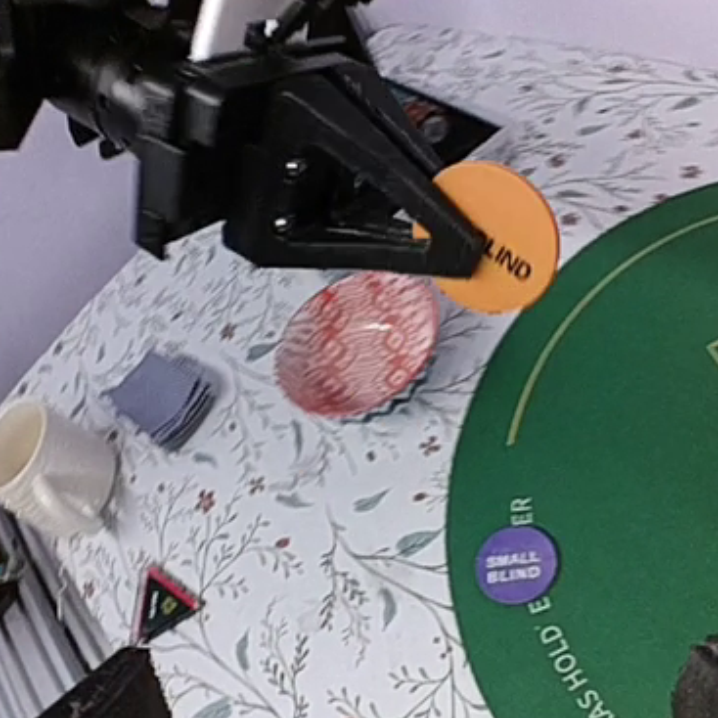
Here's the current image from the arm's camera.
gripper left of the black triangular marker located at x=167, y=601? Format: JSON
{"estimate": false}

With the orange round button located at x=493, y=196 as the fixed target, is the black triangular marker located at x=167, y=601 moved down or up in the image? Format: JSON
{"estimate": "up"}

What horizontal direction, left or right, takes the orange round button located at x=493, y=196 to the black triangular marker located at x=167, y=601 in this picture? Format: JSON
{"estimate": "left"}

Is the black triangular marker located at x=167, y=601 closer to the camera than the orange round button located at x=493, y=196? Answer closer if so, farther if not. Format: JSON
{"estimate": "farther"}

